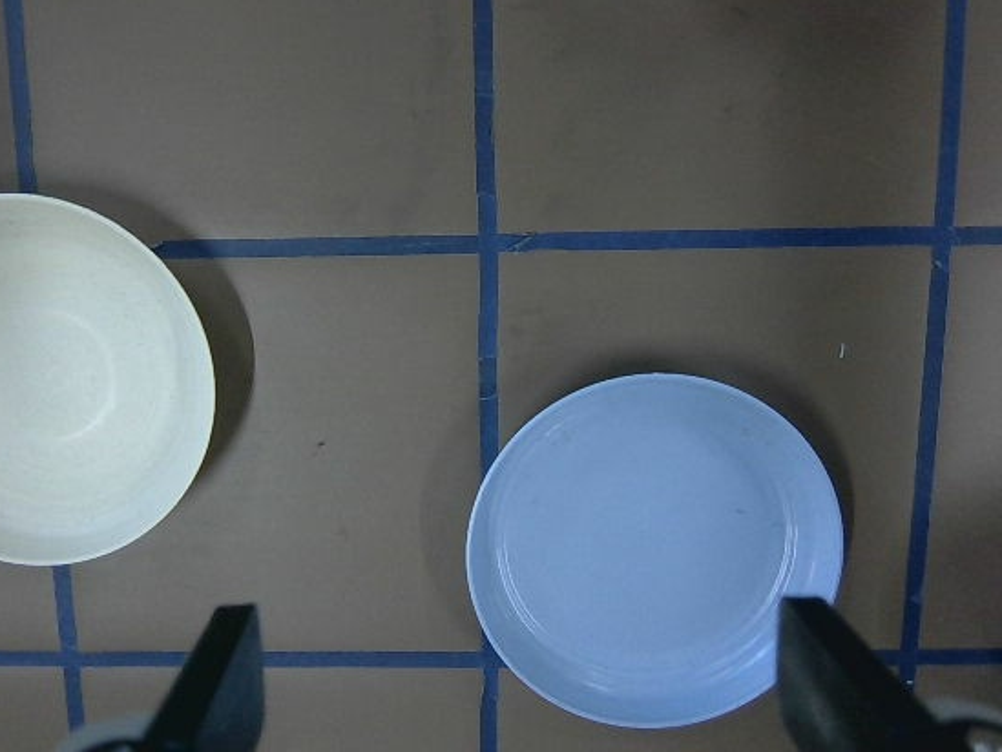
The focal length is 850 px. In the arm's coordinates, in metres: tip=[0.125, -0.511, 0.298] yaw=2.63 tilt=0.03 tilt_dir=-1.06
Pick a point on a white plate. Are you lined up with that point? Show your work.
White plate: pixel (30, 378)
Where the gripper would land: (491, 367)
Offset right in the image ≈ -0.255 m
Offset up in the image ≈ -0.002 m
Image right, in the arm's axes = (cos(yaw), sin(yaw)) = (cos(2.63), sin(2.63)) = (-0.872, 0.490)
Image up, in the arm's axes = (-sin(yaw), cos(yaw)) = (-0.490, -0.872)
Move = offset right * image right + offset up * image up = -0.255 * (-0.872, 0.490) + (-0.002) * (-0.490, -0.872) = (0.223, -0.123) m
Target = tip + move = (0.125, -0.511) + (0.223, -0.123) = (0.348, -0.634) m
Length of the move = sqrt(0.223^2 + (-0.123)^2) = 0.255 m
Lined up (within 0.02 m)? 0.255 >= 0.02, so no
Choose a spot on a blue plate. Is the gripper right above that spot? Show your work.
Blue plate: pixel (657, 546)
Where the gripper would land: (491, 367)
Offset right in the image ≈ 0.092 m
Offset up in the image ≈ -0.103 m
Image right, in the arm's axes = (cos(yaw), sin(yaw)) = (cos(2.63), sin(2.63)) = (-0.872, 0.490)
Image up, in the arm's axes = (-sin(yaw), cos(yaw)) = (-0.490, -0.872)
Move = offset right * image right + offset up * image up = 0.092 * (-0.872, 0.490) + (-0.103) * (-0.490, -0.872) = (-0.030, 0.135) m
Target = tip + move = (0.125, -0.511) + (-0.030, 0.135) = (0.095, -0.376) m
Length of the move = sqrt((-0.030)^2 + 0.135^2) = 0.138 m
Lined up (within 0.02 m)? 0.138 >= 0.02, so no
